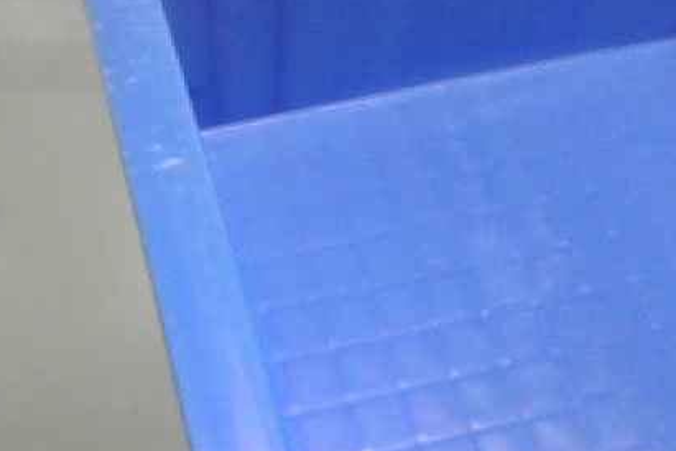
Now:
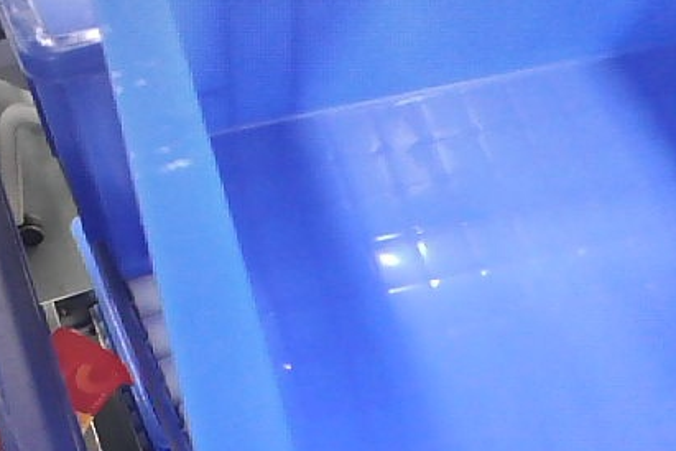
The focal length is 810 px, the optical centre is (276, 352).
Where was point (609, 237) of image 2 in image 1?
[262, 150]
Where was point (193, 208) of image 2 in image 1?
moved
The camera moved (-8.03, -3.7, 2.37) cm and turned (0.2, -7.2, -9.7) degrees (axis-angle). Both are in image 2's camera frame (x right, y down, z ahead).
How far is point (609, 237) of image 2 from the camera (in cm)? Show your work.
Match in image 1: (262, 150)
Lens distortion: small
Corrected for the turn = (262, 150) rotated by (-0.2, 7.2, 9.7) degrees = (398, 160)
Shift in x = 398 - 609 = -211 px
Pixels from centre = 398 - 276 = 122 px
Depth = (focal length * move right - pixels from centre * move ahead) / shift = (810 * (-8.03) - 122 * 2.37) / (-211) = (-6504.3 - 289.14) / (-211) = -6793.44 / (-211) = 32.2 cm
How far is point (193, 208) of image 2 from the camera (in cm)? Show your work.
Match in image 1: it moved, so can't triangulate
Estimated depth: about 15.2 cm
